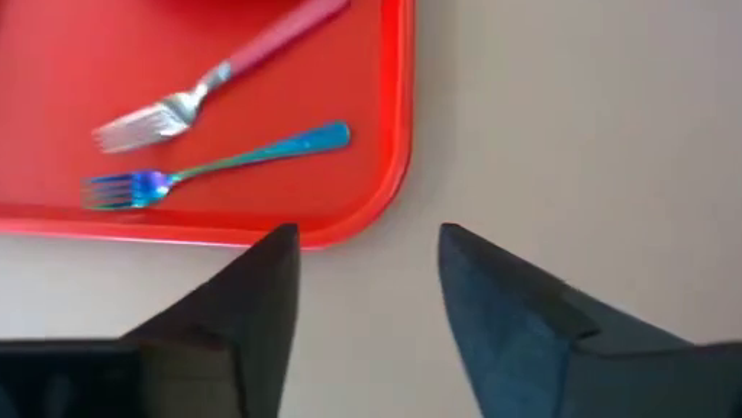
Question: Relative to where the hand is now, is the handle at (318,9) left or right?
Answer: left

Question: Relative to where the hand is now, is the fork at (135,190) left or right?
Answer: left

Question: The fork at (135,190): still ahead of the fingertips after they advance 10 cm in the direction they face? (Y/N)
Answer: Y

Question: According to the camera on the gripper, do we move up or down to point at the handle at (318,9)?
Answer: up

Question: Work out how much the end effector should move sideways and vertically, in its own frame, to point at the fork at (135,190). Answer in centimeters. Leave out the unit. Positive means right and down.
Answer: (-14.1, 7.2)

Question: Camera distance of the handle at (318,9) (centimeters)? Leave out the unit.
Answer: 32.6

